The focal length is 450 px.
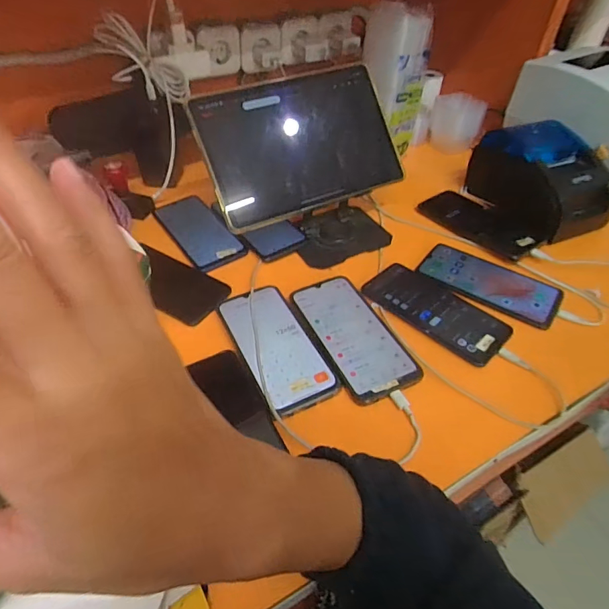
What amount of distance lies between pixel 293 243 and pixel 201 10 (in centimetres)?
56.6

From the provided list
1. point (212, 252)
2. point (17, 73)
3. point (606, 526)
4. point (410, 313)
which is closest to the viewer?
point (410, 313)

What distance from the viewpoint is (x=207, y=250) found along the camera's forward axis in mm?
598

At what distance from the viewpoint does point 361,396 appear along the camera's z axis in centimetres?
43.9

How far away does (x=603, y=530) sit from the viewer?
1.05 metres

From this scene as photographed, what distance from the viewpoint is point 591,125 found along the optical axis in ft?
2.33

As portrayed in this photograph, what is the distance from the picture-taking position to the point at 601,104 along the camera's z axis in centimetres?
70.1

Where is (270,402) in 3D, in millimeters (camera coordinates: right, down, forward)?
(-32, 94, 429)

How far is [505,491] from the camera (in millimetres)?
737

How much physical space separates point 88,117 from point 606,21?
114.2cm

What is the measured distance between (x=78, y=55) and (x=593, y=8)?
109.7 centimetres

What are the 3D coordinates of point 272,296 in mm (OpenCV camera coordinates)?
(-38, -9, 529)

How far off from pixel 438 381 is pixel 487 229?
336mm

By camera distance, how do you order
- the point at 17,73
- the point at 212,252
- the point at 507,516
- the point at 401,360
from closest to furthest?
1. the point at 401,360
2. the point at 212,252
3. the point at 17,73
4. the point at 507,516

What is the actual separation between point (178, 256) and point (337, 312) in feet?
0.76

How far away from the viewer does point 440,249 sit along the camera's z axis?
599 mm

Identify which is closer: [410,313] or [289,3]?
[410,313]

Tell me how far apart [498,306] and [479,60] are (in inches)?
21.42

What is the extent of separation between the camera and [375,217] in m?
0.67

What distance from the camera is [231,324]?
1.647ft

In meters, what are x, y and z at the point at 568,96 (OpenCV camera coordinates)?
(0.459, -0.361, 0.776)

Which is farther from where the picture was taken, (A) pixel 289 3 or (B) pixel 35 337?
(A) pixel 289 3
